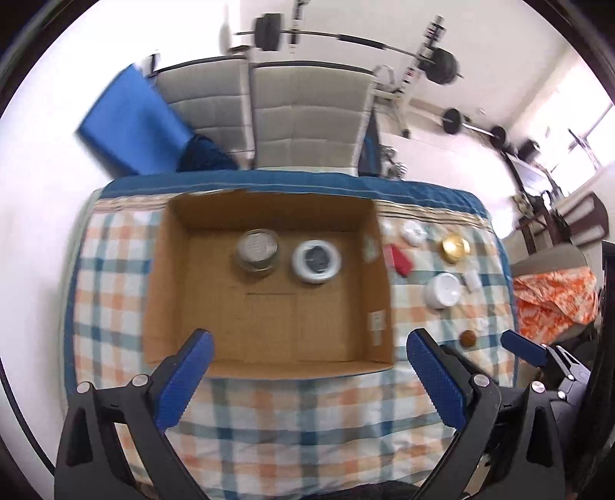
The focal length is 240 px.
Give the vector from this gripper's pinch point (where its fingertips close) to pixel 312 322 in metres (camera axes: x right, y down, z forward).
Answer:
(0.009, 0.068, 0.248)

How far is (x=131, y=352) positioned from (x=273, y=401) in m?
0.276

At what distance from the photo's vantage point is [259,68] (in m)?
0.505

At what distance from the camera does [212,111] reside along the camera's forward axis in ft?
2.292

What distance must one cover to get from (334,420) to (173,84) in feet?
3.514

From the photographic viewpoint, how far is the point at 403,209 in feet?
1.538

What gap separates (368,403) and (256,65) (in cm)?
88.2

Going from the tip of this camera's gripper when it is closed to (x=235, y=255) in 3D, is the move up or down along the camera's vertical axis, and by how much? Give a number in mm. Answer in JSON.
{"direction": "up", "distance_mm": 43}

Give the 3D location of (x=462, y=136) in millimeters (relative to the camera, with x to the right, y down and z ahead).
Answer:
(1581, -1264, 1749)

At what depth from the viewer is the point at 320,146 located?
31.14 inches

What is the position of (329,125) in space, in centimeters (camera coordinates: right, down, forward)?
(7.8, -46.7, 71.0)

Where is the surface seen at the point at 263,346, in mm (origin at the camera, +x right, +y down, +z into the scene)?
(-70, 138, 358)

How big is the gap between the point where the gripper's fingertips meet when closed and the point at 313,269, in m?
0.252

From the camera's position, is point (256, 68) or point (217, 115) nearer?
point (256, 68)

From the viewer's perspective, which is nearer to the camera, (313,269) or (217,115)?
(313,269)

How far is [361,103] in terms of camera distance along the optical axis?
0.624 m

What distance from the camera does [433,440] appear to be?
30.8 cm

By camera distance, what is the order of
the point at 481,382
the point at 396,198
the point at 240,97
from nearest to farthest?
1. the point at 481,382
2. the point at 396,198
3. the point at 240,97

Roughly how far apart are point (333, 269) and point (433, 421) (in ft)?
1.191

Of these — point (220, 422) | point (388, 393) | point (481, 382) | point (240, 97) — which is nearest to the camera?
point (481, 382)

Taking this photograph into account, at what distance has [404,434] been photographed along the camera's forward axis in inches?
12.42

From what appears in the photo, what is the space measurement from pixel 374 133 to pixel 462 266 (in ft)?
4.074

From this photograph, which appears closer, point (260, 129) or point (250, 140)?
point (260, 129)

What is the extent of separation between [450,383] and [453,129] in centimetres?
238.0

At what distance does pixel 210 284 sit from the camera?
0.382 meters

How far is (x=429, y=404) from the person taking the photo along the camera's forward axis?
33.7 centimetres

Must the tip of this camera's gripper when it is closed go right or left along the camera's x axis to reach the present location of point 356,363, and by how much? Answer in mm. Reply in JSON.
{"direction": "right", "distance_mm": 75}
